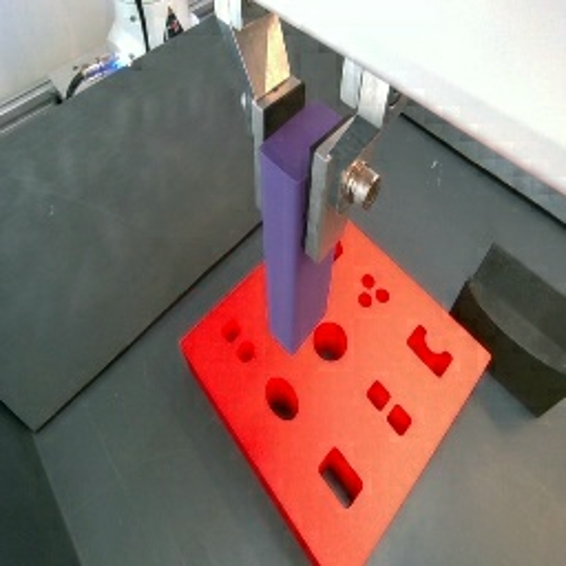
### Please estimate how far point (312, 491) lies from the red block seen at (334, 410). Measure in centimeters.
roughly 6.0 centimeters

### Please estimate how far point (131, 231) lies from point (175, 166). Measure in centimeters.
roughly 8.0 centimeters

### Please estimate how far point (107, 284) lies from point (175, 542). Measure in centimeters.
roughly 21.9 centimeters

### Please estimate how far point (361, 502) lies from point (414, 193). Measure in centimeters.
roughly 36.1 centimeters

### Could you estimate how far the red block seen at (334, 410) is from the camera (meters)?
roughly 0.328 meters

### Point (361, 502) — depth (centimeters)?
roughly 29.3 centimeters

